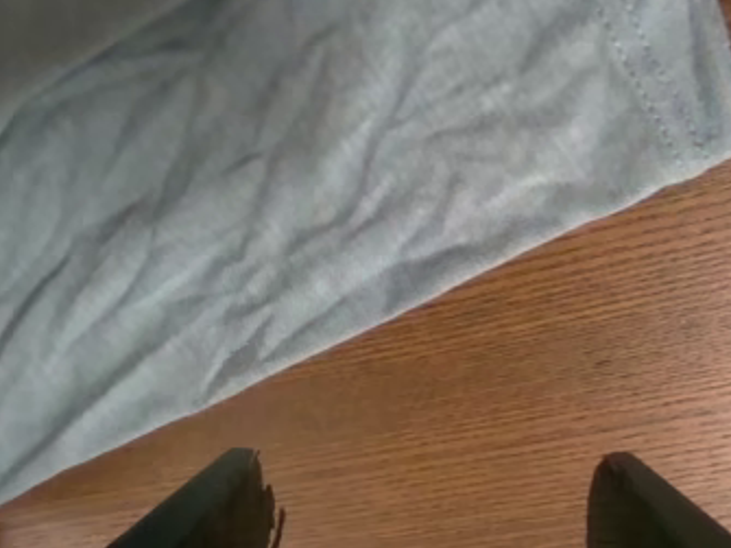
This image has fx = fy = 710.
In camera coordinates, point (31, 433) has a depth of 227 millimeters.
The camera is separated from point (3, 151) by 199 millimeters.
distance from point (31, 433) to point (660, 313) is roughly 187 millimeters
